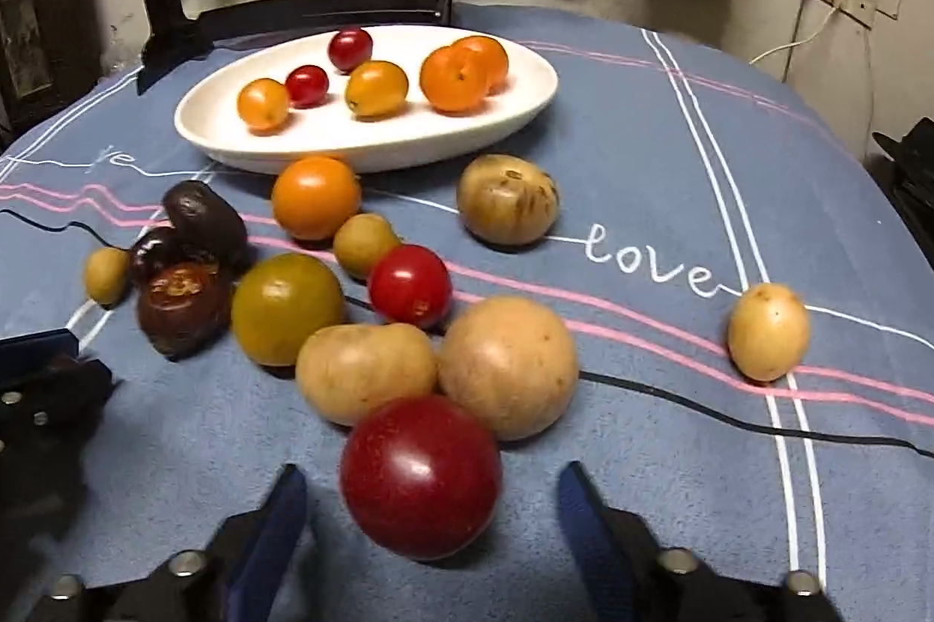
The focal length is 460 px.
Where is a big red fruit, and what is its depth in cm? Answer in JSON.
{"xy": [422, 471], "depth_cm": 10.2}
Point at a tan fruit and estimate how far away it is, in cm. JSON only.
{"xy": [771, 322], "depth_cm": 13.6}
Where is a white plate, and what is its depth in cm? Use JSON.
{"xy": [422, 136], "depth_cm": 18.9}
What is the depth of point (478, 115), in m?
0.264
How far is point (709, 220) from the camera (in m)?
0.204
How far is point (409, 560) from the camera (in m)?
0.119
